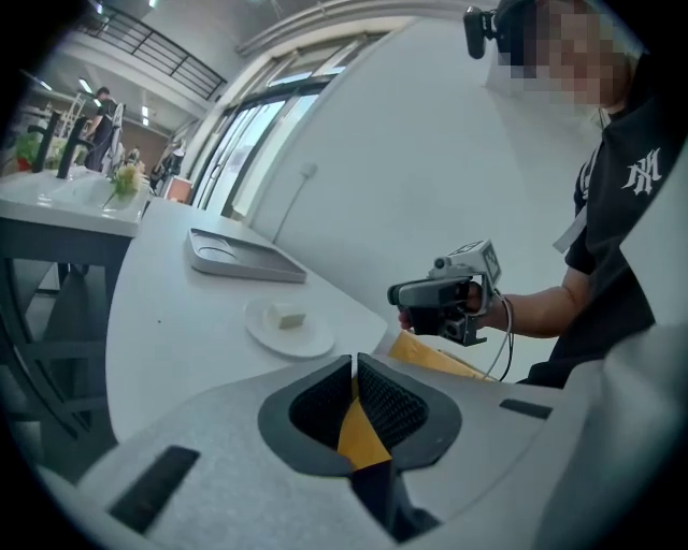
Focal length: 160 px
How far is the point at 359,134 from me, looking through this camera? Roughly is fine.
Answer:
about 818 millimeters
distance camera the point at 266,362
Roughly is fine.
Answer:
about 169 millimeters
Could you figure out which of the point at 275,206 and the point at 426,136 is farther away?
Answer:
the point at 275,206
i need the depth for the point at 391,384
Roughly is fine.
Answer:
about 71 millimeters
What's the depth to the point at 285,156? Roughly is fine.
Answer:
about 1004 millimeters
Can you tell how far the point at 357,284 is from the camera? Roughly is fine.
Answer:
about 792 millimeters
